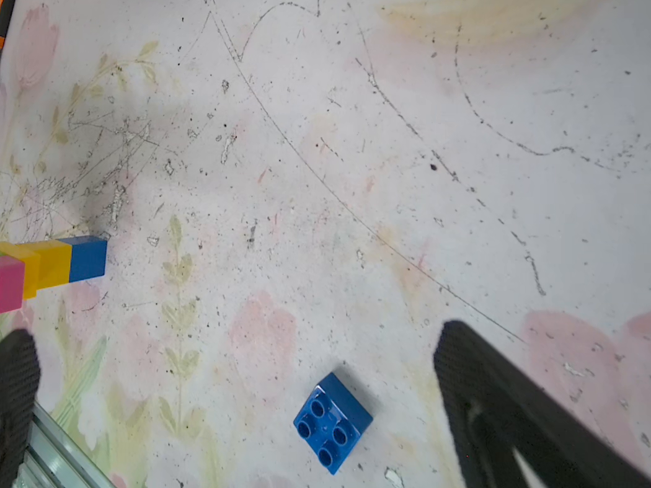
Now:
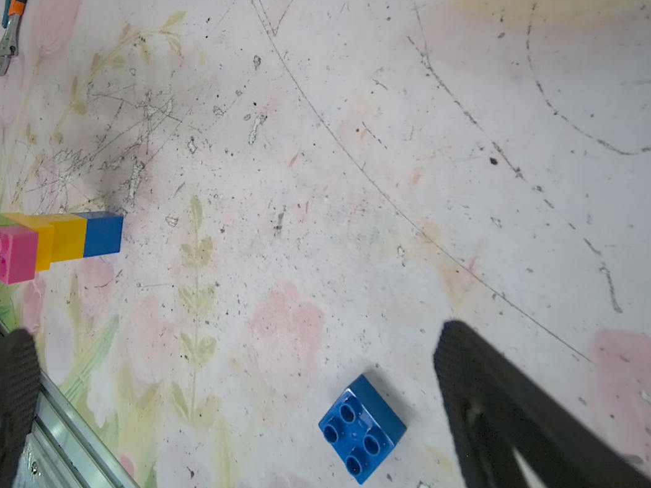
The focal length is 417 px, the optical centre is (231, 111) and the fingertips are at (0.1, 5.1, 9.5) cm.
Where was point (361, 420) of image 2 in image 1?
[330, 413]
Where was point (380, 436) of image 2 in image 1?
[348, 427]
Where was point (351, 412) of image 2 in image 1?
[321, 407]
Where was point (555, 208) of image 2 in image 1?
[486, 206]
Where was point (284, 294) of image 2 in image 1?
[259, 303]
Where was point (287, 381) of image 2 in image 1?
[266, 385]
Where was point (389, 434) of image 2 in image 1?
[355, 425]
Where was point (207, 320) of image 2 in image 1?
[190, 334]
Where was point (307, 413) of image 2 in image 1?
[284, 414]
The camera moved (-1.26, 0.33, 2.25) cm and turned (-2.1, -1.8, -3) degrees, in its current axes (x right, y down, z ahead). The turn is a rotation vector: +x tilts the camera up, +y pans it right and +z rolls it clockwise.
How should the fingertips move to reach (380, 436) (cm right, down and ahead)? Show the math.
Match in image 1: (348, 427)
Lens distortion: small
With the camera's turn undone = (348, 427) rotated by (2.1, 1.8, 3) degrees = (343, 412)
Disparity in x = 343 - 380 = -37 px
Pixels from centre = 343 - 231 = 112 px
Depth = (focal length × move right - pixels from centre × move ahead) / disparity = (417 × (-1.26) - 112 × 2.25) / (-37) = (-525.42 - 252) / (-37) = -777.42 / (-37) = 21.0 cm
Right of the camera ≈ 7.5 cm
Down from the camera ≈ 15.3 cm
From the fingertips = (right, down, depth) - fingertips = (7.5, 15.3, 21.0) - (0.1, 5.1, 9.5) = (7.4, 10.2, 11.5) cm
Would closing now pinch that exact spot? no
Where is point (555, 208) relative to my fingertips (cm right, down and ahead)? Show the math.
Match in image 1: (486, 206)
Lens distortion: small
With the camera's turn undone = (486, 206) rotated by (2.1, 1.8, 3) degrees = (497, 205)
Disparity in x = 497 - 555 = -58 px
Pixels from centre = 497 - 231 = 266 px
Depth = (focal length × move right - pixels from centre × move ahead) / disparity = (417 × (-1.26) - 266 × 2.25) / (-58) = (-525.42 - 598.5) / (-58) = -1123.92 / (-58) = 19.4 cm
Right of the camera ≈ 15.1 cm
Down from the camera ≈ 4.2 cm
From the fingertips = (right, down, depth) - fingertips = (15.1, 4.2, 19.4) - (0.1, 5.1, 9.5) = (15.0, -0.9, 9.9) cm
Would closing now pinch that exact spot? no
